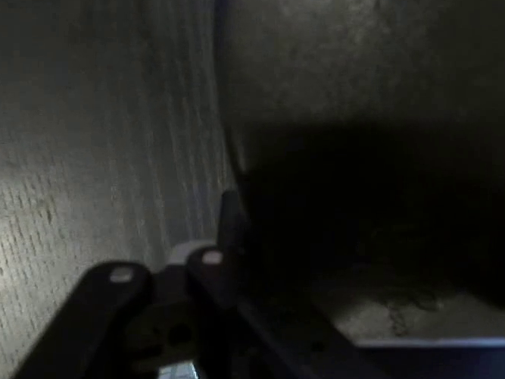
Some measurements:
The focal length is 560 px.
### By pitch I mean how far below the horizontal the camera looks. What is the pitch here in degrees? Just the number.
65

